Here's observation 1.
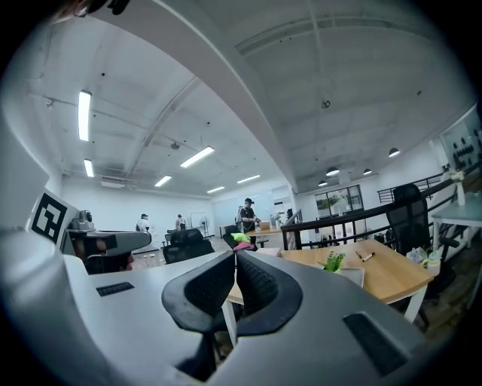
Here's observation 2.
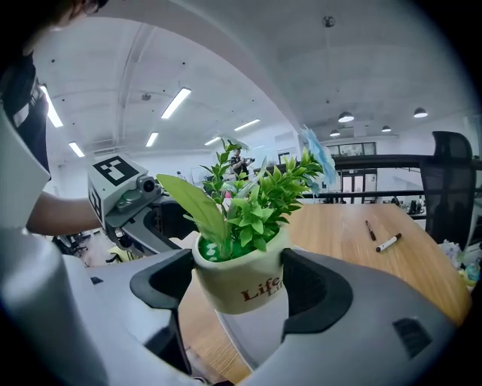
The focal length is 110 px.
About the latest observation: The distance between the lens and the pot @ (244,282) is 0.07 m.
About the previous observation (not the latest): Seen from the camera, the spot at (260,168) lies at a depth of 6.08 m.
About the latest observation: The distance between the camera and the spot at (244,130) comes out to 5.49 m.
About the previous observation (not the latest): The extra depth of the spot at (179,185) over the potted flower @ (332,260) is 5.49 m.
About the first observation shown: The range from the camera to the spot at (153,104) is 1.59 m.
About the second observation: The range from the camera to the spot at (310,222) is 0.45 m.
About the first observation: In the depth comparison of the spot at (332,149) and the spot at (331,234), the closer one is the spot at (332,149).
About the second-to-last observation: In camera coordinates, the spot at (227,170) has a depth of 6.01 m.
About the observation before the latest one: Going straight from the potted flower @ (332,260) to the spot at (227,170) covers 5.90 m.
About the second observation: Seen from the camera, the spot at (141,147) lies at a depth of 4.43 m.
